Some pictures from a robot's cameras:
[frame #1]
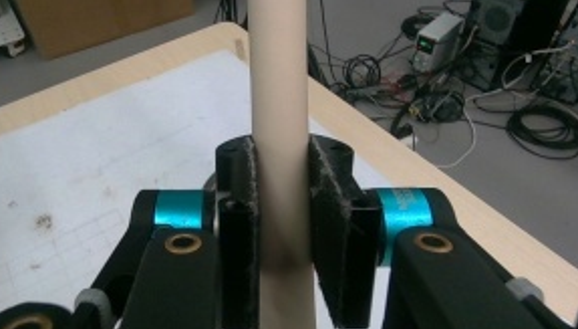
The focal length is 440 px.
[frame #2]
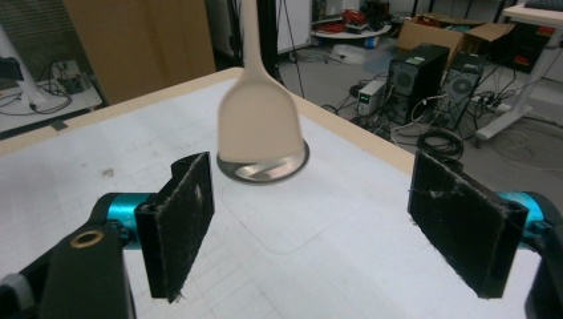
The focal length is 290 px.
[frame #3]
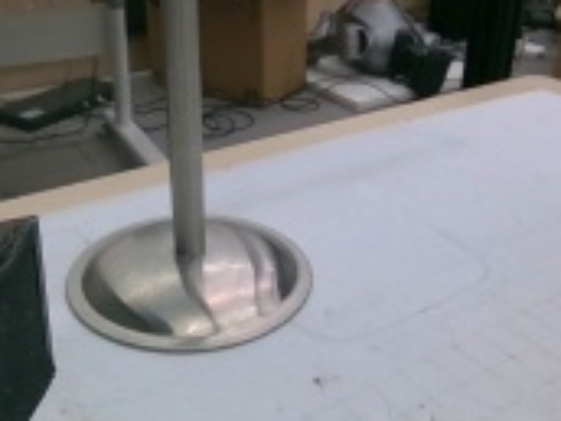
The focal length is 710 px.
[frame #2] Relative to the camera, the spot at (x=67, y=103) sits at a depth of 1.85 m.
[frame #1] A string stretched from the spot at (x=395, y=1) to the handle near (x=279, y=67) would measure 2.31 m.
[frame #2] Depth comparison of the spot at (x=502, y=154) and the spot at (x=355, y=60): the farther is the spot at (x=355, y=60).
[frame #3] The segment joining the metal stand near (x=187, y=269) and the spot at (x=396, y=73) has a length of 2.41 m.
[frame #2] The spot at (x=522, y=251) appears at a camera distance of 0.31 m.
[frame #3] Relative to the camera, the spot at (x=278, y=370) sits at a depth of 0.37 m.
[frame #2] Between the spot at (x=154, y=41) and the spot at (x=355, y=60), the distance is 1.64 m.
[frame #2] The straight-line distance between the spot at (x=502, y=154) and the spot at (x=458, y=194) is 1.78 m.
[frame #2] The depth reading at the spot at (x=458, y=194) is 0.08 m.
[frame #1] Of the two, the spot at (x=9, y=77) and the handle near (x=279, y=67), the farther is the spot at (x=9, y=77).
